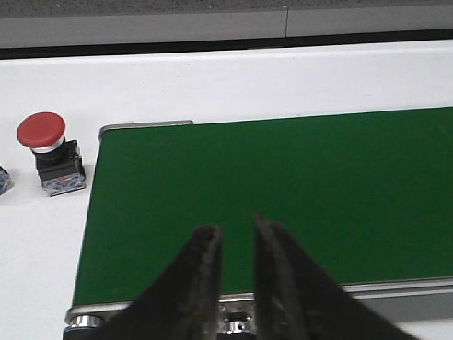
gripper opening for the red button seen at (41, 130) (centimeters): 3.7
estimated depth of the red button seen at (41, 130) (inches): 14.7
